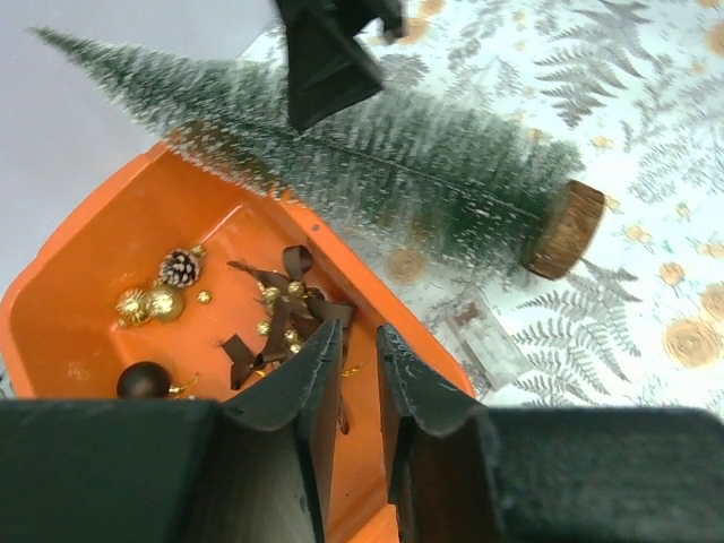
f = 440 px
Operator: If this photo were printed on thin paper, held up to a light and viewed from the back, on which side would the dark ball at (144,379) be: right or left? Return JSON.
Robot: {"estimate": "right"}
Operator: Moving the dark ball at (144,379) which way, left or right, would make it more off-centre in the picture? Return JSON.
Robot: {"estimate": "left"}
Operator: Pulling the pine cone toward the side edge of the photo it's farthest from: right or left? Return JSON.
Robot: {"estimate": "right"}
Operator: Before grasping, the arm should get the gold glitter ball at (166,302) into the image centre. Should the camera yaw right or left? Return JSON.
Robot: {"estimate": "left"}
